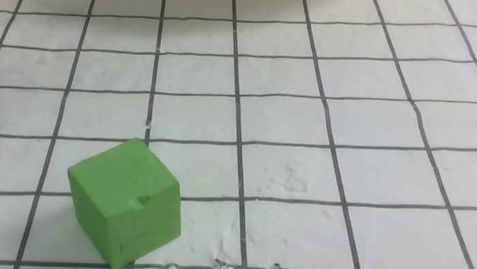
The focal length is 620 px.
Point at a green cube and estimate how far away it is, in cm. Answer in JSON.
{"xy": [126, 202], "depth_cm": 24.4}
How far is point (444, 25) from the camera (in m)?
0.407
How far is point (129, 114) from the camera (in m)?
0.339
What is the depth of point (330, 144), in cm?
32.2
